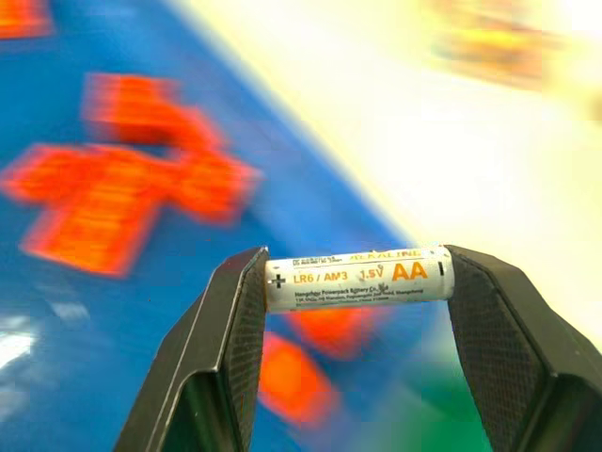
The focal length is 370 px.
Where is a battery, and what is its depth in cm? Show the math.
Pixel: (359, 278)
Edge pixels: (267, 287), (453, 271)
Apparent size = √((453 − 267)² + (287 − 271)²) = 187 px
Real size ≈ 4.6 cm
Depth = focal length × real size ÷ apparent size = 370 × 4.6 ÷ 187 = 9.1 cm
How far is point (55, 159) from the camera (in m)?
0.19
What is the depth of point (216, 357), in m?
0.06
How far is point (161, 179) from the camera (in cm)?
20.0
